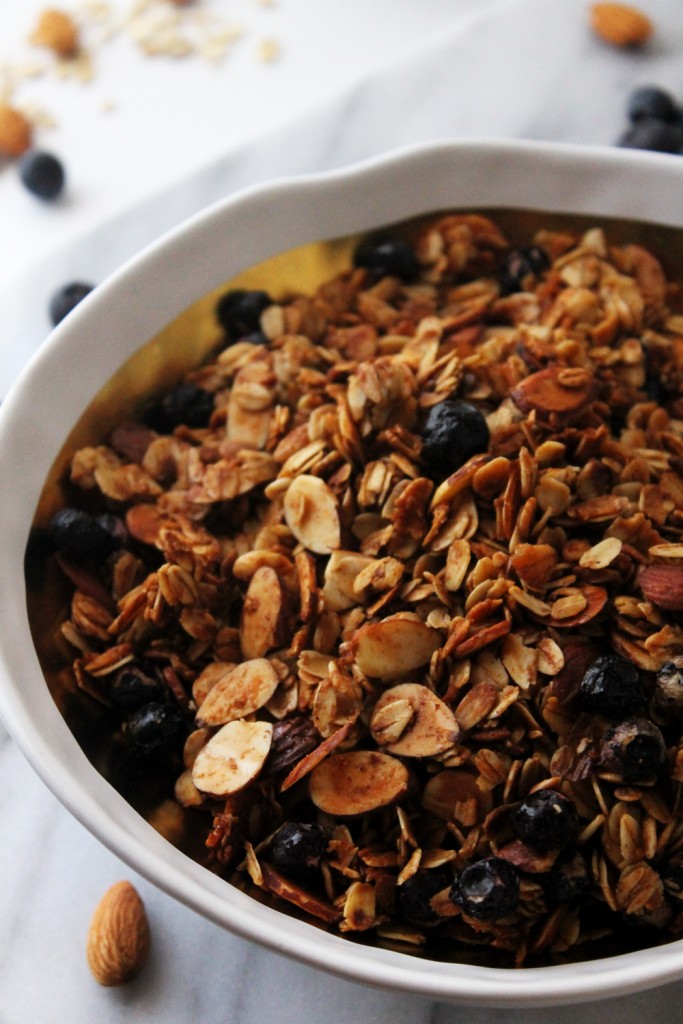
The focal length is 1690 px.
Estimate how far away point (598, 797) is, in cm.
30.3
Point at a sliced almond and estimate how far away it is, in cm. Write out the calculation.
Position in the image: (357, 782)
Endpoints: (309, 791), (408, 774)
Apparent span = sqrt((408 - 309)^2 + (791 - 774)^2) = 100 px
Actual span ≈ 1.8 cm
Distance = focal length * actual span / apparent span = 1690 * 1.8 / 100 = 30.4 cm
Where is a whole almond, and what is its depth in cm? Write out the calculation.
Position in the image: (118, 936)
Endpoints: (113, 985), (125, 882)
Apparent span = sqrt((125 - 113)^2 + (985 - 882)^2) = 104 px
Actual span ≈ 2.0 cm
Distance = focal length * actual span / apparent span = 1690 * 2.0 / 104 = 32.5 cm
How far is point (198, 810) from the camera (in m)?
0.31
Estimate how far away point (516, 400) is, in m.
0.34
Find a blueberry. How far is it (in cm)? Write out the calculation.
Position in the image: (453, 435)
Endpoints: (432, 473), (470, 404)
Apparent span = sqrt((470 - 432)^2 + (473 - 404)^2) = 79 px
Actual span ≈ 1.5 cm
Distance = focal length * actual span / apparent span = 1690 * 1.5 / 79 = 32.1 cm
